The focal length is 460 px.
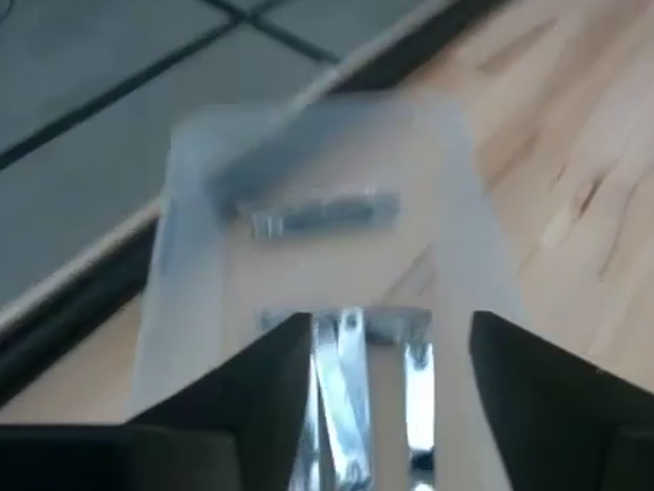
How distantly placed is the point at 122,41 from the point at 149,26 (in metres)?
0.146

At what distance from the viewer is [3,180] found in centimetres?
157.6

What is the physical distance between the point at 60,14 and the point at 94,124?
0.828m

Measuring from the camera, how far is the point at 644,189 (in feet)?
0.838

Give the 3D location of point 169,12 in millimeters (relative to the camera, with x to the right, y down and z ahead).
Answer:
(-700, -1046, 2110)

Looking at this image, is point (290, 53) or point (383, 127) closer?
point (383, 127)

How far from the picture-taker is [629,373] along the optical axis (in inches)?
7.75

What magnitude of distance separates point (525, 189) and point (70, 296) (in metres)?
0.243

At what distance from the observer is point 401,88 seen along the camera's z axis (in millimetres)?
321

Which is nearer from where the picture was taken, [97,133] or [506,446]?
[506,446]

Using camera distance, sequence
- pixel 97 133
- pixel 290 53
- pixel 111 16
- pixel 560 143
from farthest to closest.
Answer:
1. pixel 111 16
2. pixel 290 53
3. pixel 97 133
4. pixel 560 143

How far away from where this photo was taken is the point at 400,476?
0.180 m

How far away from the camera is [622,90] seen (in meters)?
0.306

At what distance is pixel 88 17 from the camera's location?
211.8 centimetres

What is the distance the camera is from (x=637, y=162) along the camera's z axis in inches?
10.51

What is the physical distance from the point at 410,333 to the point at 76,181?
160.5 cm

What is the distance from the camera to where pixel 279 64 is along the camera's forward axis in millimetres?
1837

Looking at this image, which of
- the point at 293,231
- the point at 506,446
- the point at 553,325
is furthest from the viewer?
the point at 293,231

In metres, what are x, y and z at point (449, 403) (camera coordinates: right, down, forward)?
(0.053, 0.068, 0.195)

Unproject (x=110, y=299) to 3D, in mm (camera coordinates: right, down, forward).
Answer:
(-101, 25, 220)

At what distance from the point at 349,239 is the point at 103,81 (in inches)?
76.07

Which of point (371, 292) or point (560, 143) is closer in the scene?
point (371, 292)

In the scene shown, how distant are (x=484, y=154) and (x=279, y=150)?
0.428ft
